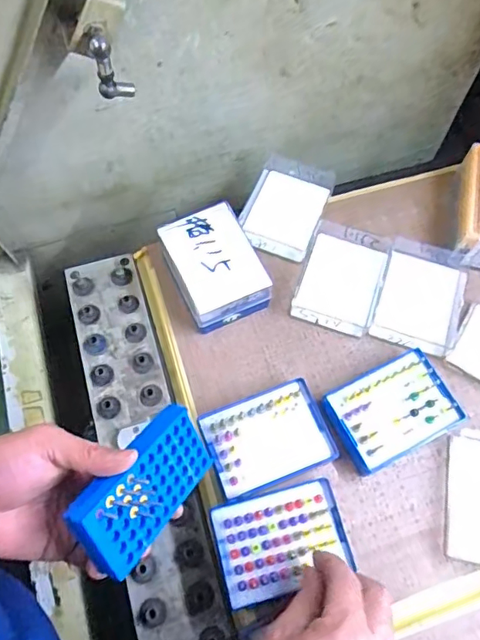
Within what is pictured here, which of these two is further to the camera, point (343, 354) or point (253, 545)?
point (343, 354)

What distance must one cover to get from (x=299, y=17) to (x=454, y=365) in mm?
360

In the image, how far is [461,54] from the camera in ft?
1.894

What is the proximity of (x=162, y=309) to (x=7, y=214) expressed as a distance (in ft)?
0.740

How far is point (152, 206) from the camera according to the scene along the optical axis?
651 millimetres

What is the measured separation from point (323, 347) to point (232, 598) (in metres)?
0.240

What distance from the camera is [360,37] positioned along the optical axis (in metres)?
0.511

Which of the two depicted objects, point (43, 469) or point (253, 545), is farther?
point (253, 545)

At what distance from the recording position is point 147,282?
552 millimetres

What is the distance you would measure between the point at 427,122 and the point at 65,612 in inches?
27.44

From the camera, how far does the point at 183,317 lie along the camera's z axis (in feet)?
1.700

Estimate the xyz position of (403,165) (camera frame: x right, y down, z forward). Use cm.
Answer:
(23.4, -22.2, 73.8)

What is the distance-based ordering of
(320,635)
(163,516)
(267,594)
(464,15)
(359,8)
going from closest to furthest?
(320,635) → (163,516) → (267,594) → (359,8) → (464,15)

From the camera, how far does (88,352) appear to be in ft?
1.747

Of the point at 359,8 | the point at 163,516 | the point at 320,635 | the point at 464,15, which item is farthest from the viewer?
the point at 464,15

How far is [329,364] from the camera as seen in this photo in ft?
1.675

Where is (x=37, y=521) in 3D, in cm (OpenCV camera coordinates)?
(-14.4, 14.3, 36.4)

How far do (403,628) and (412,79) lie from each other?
56.0 cm

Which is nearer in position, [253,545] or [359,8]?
[253,545]

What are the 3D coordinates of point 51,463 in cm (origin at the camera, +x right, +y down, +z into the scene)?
(-12.7, 9.6, 34.5)

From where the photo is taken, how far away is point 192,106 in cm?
53.2

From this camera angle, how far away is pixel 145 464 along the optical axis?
1.165 feet

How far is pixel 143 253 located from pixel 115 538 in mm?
321
